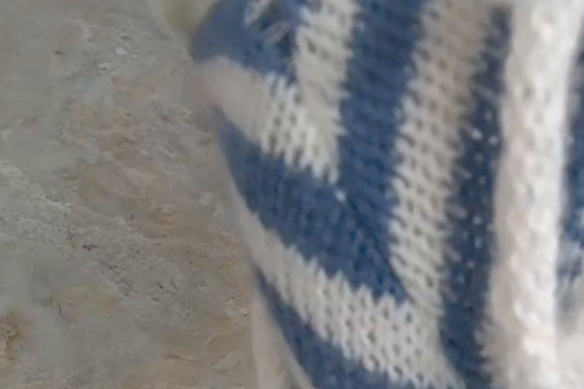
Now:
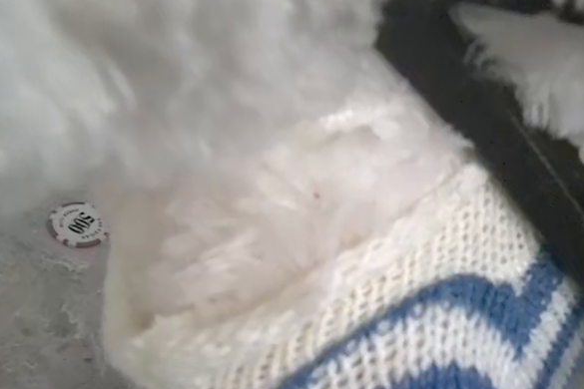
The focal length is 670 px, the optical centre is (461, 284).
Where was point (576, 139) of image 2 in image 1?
out of view
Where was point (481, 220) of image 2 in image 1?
out of view
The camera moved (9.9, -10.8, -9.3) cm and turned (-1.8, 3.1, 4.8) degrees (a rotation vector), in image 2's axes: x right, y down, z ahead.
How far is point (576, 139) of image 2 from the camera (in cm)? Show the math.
Same point in image 1: out of view, so can't triangulate
Estimated depth ≈ 10.5 cm
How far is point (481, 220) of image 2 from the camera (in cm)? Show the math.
Same point in image 1: out of view, so can't triangulate
Estimated depth ≈ 10.4 cm
